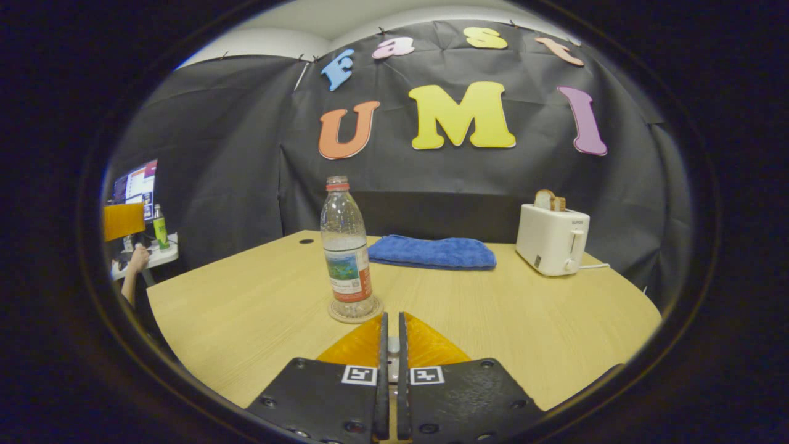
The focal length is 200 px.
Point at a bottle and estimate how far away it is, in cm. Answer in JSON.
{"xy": [343, 235], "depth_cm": 23.7}
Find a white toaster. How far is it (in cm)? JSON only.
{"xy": [551, 230], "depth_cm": 34.4}
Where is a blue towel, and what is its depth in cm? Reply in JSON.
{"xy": [456, 253], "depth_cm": 51.1}
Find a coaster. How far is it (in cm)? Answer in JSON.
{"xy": [335, 315], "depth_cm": 27.1}
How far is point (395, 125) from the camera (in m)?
0.69
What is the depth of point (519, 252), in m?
0.53
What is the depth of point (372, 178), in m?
0.75
